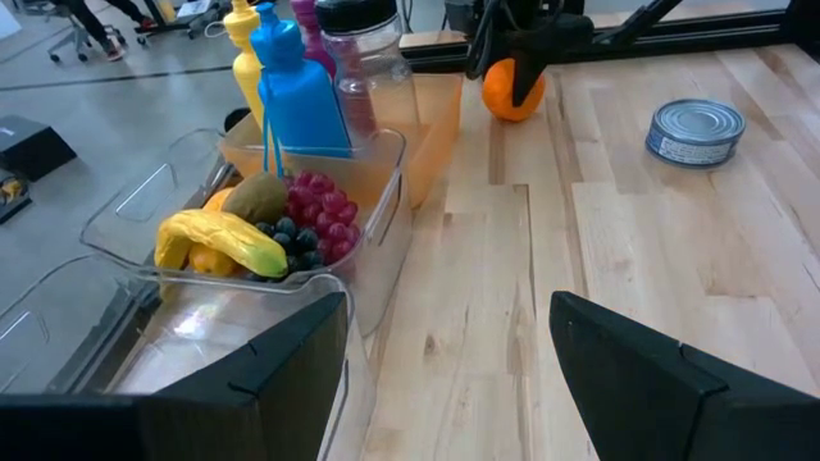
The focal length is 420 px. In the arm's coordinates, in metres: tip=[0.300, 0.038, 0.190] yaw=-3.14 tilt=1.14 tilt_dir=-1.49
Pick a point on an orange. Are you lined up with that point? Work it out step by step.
Orange: pixel (499, 96)
Spot straight below the gripper: below the picture
Offset right in the picture ≈ 0.064 m
Offset up in the picture ≈ 0.400 m
Picture right, in the arm's axes = (cos(yaw), sin(yaw)) = (cos(-3.14), sin(-3.14)) = (-1.000, -0.002)
Picture up, in the arm's axes = (-sin(yaw), cos(yaw)) = (0.002, -1.000)
Move = offset right × picture right + offset up × picture up = 0.064 × (-1.000, -0.002) + 0.400 × (0.002, -1.000) = (-0.063, -0.400) m
Goal = tip + move = (0.300, 0.038) + (-0.063, -0.400) = (0.237, -0.362) m
Length of the move = √((-0.063)² + (-0.400)²) = 0.405 m
Lined up (within 0.02 m)? 0.405 ≥ 0.02, so no
